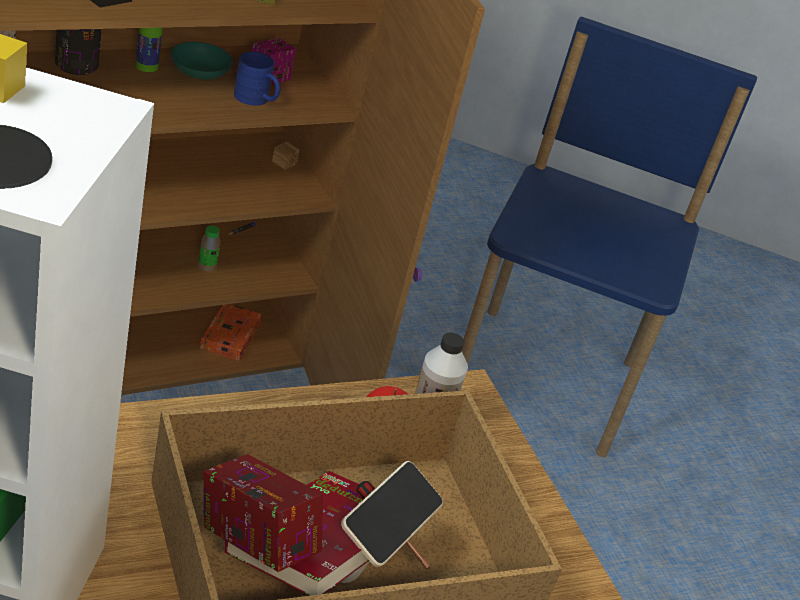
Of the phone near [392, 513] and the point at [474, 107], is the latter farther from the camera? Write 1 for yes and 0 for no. 1
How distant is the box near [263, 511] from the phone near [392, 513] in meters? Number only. 0.18
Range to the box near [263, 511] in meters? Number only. 1.40
